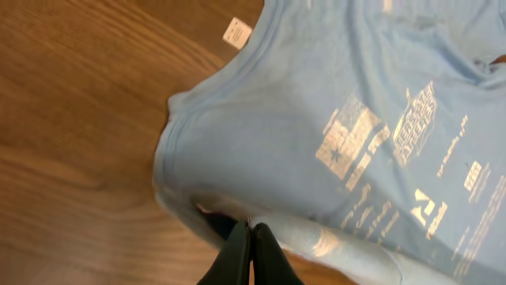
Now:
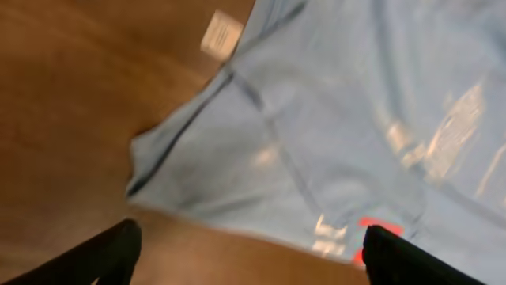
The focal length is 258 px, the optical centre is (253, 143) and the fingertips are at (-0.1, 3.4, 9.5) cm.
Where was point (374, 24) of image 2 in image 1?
[346, 32]
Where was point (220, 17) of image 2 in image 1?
[236, 23]
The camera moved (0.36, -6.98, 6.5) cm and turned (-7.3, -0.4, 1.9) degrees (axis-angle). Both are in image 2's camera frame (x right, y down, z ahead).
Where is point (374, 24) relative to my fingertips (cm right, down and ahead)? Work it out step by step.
Match in image 1: (346, 32)
Lens distortion: small
Without the rotation = (346, 32) rotated by (7.3, 0.4, -1.9) degrees = (350, -13)
Disparity in y = -13 - 24 = -37 px
Pixels from centre = -13 - 143 = -156 px
Depth = (focal length · move down - pixels from centre · move ahead) / disparity = (258 · (-6.98) - (-156) · 6.5) / (-37) = (-1800.84 - (-1014)) / (-37) = -786.84 / (-37) = 21.3 cm
Right of the camera = (x - centre x) · depth / focal length = (374 - 253) · 21.3 / 258 = 10.0 cm
Down from the camera = (y - centre y) · depth / focal length = (24 - 143) · 21.3 / 258 = -9.8 cm
Offset = (right, down, depth) - fingertips = (10.0, -9.8, 21.3) - (-0.1, 3.4, 9.5) = (10.1, -13.2, 11.8) cm
Is that point where the fingertips would close? no
